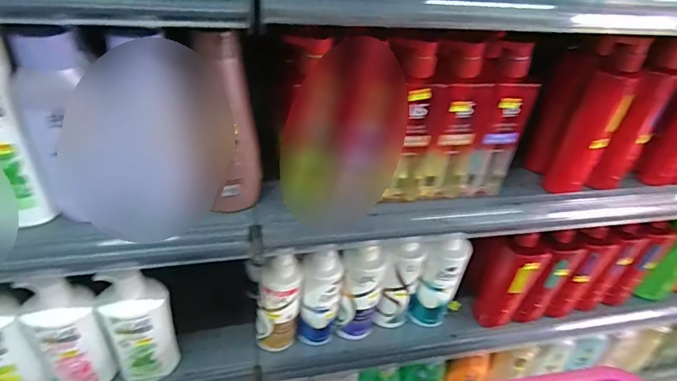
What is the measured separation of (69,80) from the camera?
16.80 inches

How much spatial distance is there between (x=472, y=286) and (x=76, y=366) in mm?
717

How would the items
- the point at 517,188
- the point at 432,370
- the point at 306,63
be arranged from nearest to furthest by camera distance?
the point at 306,63 → the point at 517,188 → the point at 432,370

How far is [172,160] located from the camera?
520 millimetres

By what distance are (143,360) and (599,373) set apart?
2.321ft

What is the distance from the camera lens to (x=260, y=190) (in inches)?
22.27

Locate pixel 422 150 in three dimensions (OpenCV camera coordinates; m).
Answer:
(0.106, -0.051, 0.571)

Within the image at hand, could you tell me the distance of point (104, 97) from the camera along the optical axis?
443mm

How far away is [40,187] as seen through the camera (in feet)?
1.60

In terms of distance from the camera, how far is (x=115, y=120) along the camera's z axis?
0.46 m

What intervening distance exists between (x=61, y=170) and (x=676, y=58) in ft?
2.42

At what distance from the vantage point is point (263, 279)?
696mm

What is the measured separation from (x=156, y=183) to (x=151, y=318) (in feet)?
0.74

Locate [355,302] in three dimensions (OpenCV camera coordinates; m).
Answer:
(0.028, 0.192, 0.770)

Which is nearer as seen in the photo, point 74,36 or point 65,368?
point 74,36

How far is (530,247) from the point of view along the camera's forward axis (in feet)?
2.57

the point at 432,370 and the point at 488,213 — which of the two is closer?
the point at 488,213

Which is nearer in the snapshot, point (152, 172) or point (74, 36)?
point (74, 36)

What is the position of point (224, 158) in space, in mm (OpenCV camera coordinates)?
(-139, -39, 547)

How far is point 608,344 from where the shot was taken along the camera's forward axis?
110.4 centimetres

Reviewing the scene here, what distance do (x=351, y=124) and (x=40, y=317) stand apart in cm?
48.4

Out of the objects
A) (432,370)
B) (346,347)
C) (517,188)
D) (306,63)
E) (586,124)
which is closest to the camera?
(306,63)

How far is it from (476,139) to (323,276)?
315 millimetres
